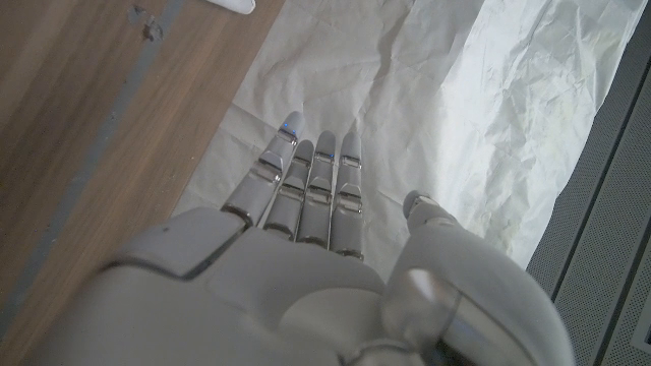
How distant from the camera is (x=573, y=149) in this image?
61.4 cm

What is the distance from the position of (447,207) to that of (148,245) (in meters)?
0.565

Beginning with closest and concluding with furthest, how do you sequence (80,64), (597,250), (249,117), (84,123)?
1. (80,64)
2. (84,123)
3. (249,117)
4. (597,250)

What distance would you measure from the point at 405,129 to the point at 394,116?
0.116 ft

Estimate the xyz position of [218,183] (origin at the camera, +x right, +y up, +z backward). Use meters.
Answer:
(-0.234, 0.015, -0.474)

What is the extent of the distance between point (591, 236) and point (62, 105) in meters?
1.109

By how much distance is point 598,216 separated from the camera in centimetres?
66.5

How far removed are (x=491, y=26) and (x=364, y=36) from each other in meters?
0.282

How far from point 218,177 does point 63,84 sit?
1.058ft

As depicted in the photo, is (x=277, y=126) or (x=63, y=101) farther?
(x=277, y=126)

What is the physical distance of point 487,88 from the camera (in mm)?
539

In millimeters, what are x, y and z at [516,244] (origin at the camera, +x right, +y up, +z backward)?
(478, -127, -579)

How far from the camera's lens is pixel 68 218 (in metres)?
0.217

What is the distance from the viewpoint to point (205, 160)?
18.44 inches

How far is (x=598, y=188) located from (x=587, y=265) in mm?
214

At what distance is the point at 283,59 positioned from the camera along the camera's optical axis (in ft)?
1.587

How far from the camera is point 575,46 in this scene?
0.577m

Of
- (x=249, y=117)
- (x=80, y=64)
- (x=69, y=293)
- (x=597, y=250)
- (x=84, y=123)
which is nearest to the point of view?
(x=80, y=64)

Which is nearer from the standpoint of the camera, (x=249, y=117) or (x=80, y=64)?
(x=80, y=64)

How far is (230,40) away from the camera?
34.7 cm

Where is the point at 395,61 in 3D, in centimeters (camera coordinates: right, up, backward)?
(13.8, 25.3, -47.8)

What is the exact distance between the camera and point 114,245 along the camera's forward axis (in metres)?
0.317

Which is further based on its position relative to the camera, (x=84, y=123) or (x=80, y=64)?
(x=84, y=123)
